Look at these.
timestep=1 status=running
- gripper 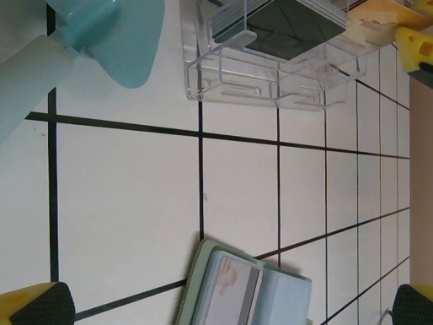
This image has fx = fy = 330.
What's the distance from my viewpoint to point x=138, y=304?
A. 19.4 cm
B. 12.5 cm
A.
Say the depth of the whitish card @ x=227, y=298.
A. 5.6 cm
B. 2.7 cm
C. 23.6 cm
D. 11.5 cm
C.
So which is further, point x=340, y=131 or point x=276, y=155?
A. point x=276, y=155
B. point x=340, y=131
B.
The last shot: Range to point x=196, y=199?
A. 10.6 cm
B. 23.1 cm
B.
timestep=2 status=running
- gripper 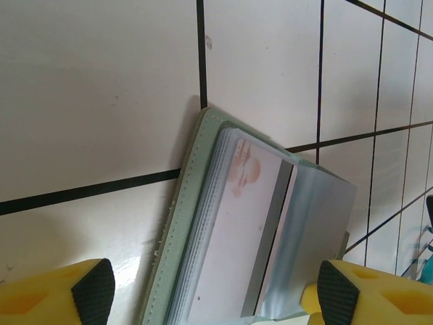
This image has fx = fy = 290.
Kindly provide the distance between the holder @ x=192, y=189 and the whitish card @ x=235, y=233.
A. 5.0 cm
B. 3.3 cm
B.
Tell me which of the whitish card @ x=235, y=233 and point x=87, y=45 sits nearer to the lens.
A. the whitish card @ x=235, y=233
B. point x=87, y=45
B.
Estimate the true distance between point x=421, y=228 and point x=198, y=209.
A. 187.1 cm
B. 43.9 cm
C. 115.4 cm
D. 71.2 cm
B.
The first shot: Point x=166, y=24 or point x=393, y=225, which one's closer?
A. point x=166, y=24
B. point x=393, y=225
A.
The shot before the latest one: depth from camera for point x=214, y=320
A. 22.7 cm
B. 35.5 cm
A.
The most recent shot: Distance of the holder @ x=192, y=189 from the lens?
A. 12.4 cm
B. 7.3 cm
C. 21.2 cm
A.
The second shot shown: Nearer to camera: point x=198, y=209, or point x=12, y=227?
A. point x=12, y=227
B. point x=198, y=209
A.
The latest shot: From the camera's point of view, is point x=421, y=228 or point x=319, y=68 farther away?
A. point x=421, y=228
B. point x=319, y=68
A.
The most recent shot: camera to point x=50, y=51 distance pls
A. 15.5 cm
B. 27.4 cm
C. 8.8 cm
C.
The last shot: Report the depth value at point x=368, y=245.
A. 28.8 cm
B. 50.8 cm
A.
